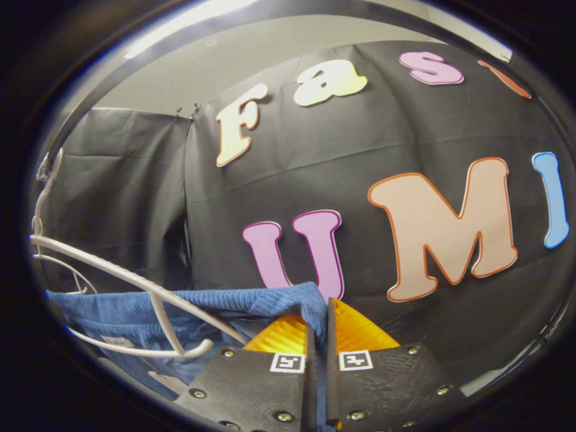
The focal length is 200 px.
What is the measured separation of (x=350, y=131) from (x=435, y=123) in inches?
8.78

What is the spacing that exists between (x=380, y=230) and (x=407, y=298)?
7.81 inches

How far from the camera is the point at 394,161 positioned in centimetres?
36.2

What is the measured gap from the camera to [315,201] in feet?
1.494

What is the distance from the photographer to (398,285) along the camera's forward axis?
1.151ft

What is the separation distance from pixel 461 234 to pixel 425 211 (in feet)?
0.343

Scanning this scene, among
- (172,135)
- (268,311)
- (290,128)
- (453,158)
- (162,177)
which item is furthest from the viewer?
(172,135)

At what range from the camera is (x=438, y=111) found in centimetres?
30.1

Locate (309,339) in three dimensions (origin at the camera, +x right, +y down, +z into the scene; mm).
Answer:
(8, 72, 79)

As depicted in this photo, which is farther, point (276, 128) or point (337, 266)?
point (276, 128)

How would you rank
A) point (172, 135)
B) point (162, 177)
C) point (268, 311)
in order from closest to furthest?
point (268, 311)
point (162, 177)
point (172, 135)

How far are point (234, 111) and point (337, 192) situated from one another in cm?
61.0

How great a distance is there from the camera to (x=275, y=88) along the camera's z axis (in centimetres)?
58.1

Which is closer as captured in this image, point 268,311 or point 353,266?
point 268,311

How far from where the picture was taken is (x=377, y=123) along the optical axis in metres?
0.384

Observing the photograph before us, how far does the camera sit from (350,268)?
40.6 cm

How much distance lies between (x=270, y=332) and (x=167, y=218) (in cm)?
75.4

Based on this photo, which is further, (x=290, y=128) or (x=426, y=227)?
(x=290, y=128)

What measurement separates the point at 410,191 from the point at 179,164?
35.89 inches

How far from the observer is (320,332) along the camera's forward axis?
0.292 feet

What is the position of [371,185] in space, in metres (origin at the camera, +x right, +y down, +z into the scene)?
(0.181, -0.077, 0.385)

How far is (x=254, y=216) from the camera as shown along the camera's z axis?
1.820 ft

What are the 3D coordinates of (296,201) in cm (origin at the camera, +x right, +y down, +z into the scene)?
(2.0, -4.0, 48.3)
